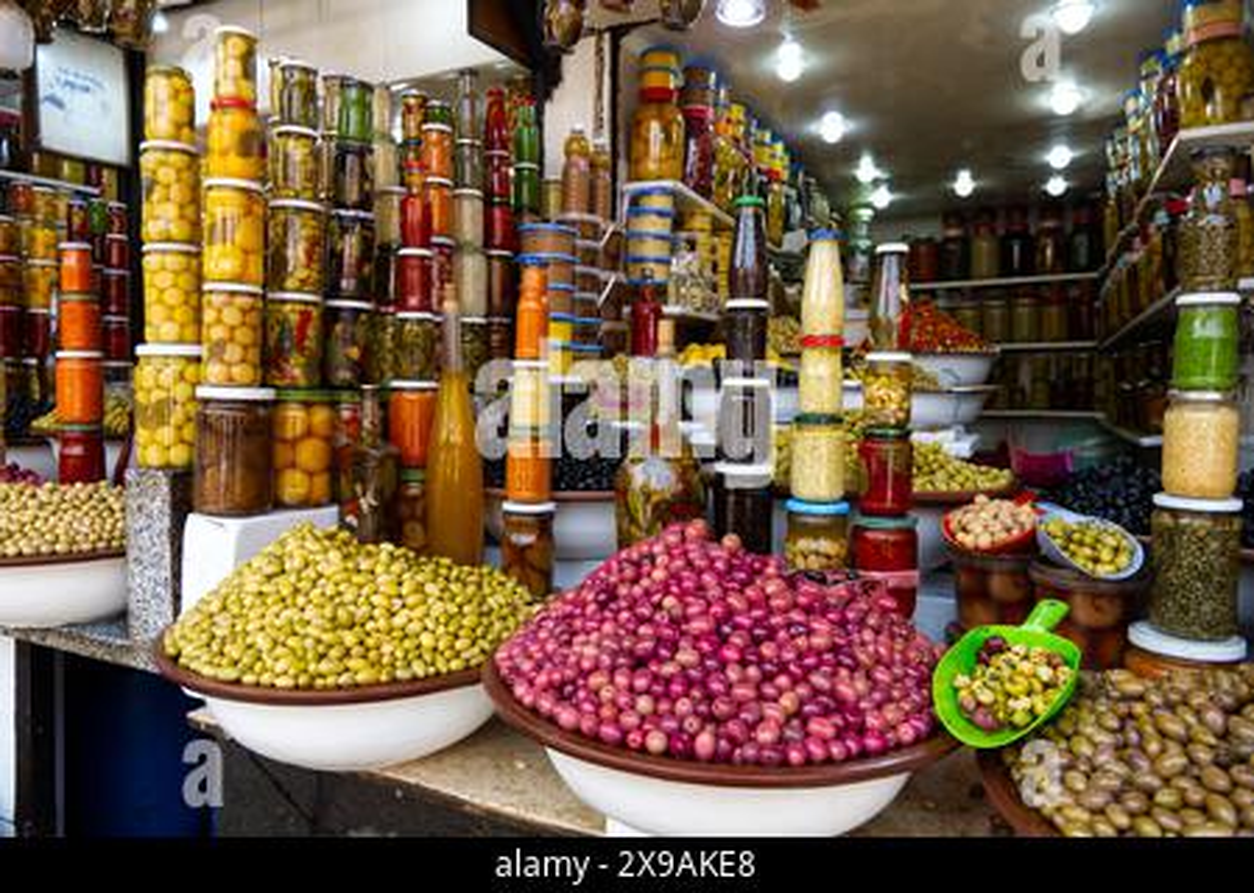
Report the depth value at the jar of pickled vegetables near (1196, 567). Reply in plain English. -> It's 1.35 meters away.
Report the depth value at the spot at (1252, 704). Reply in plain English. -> It's 1.14 meters away.
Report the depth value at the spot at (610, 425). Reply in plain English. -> It's 1.89 meters away.
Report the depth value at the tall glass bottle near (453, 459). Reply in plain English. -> It's 1.73 meters away.
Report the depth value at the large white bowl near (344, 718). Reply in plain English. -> It's 1.26 meters away.
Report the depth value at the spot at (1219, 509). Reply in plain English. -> It's 1.34 meters away.
